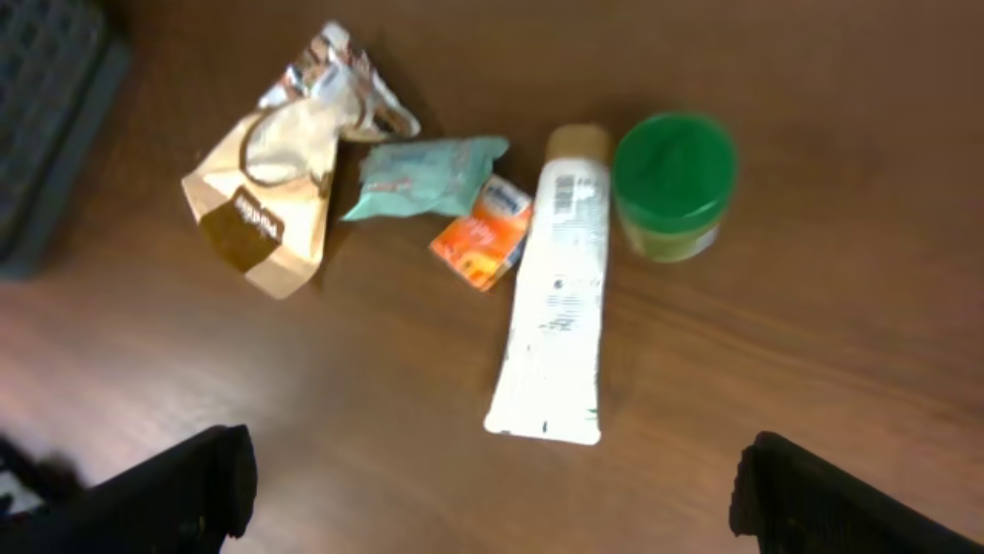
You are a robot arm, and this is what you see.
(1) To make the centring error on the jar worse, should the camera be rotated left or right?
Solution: left
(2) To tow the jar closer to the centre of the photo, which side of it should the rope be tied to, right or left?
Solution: left
